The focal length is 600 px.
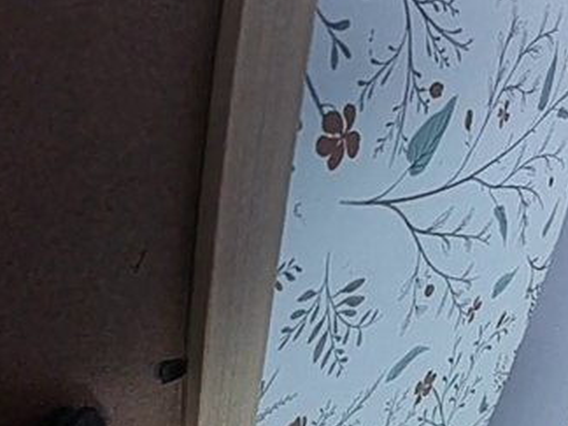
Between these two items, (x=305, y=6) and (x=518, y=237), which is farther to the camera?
(x=518, y=237)

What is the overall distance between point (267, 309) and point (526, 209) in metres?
0.220

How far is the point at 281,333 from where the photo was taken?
173mm

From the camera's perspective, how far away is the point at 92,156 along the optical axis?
8.6cm

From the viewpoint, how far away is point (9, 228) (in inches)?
3.16

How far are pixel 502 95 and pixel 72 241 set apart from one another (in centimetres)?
19.4

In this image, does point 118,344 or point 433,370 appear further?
point 433,370

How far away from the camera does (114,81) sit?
85mm

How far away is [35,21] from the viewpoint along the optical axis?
0.072 m

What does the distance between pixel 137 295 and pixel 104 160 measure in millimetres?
26

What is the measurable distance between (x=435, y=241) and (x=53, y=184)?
170mm

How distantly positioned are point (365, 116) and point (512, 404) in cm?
36.2

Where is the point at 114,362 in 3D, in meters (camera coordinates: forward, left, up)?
(0.103, 0.030, -0.027)

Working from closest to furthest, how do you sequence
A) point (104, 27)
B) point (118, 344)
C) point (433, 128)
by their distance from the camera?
point (104, 27)
point (118, 344)
point (433, 128)

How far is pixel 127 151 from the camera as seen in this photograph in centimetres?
9.1

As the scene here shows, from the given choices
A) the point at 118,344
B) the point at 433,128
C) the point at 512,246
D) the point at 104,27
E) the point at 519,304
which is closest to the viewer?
the point at 104,27

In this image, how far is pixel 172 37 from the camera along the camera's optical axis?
0.089 m

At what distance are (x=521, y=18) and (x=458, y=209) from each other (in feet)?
0.271

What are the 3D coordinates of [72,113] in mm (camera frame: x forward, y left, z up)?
(82, 30, 14)

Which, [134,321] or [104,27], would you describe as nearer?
[104,27]

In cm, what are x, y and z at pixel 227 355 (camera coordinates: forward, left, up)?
(11.7, 1.1, -2.8)

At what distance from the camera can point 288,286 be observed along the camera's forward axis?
0.548 ft

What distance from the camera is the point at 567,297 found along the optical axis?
400 millimetres
